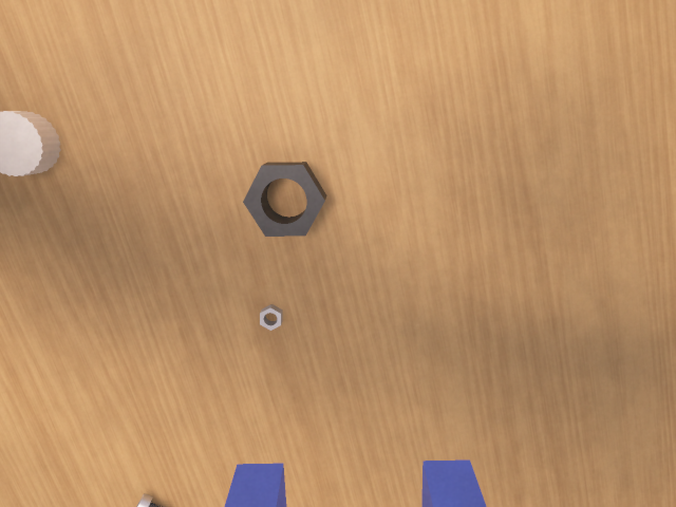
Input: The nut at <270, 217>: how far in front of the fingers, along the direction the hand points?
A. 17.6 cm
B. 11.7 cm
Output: A. 17.6 cm
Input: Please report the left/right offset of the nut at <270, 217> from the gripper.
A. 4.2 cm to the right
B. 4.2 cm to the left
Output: B. 4.2 cm to the left
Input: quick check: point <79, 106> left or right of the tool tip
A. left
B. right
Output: A. left
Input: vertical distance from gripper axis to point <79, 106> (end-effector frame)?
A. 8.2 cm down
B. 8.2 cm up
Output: B. 8.2 cm up
